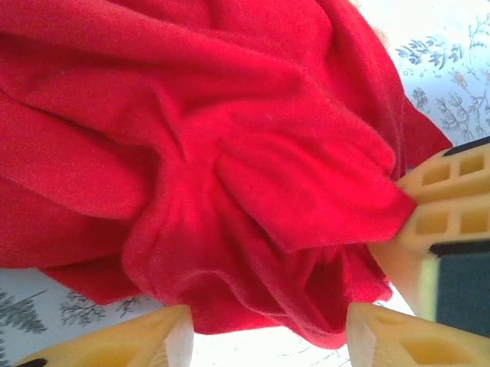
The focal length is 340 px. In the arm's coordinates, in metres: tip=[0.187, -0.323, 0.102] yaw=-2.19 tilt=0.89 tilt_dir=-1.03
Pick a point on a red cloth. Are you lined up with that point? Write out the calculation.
Red cloth: at (198, 148)
Spot straight below the gripper: (217, 317)
Error right in the image ≈ -0.017 m
Error up in the image ≈ 0.060 m
Image right, in the arm's axes = (cos(yaw), sin(yaw)) = (cos(-2.19), sin(-2.19)) = (-0.580, -0.814)
Image up, in the arm's axes = (-sin(yaw), cos(yaw)) = (0.814, -0.580)
Move = error right · image right + error up · image up = -0.017 · (-0.580, -0.814) + 0.060 · (0.814, -0.580) = (0.059, -0.021) m
New position = tip + move = (0.187, -0.323) + (0.059, -0.021) = (0.246, -0.344) m
Distance to move = √(0.059² + (-0.021)²) = 0.063 m
Lined up (within 0.02 m)? 0.063 ≥ 0.02, so no
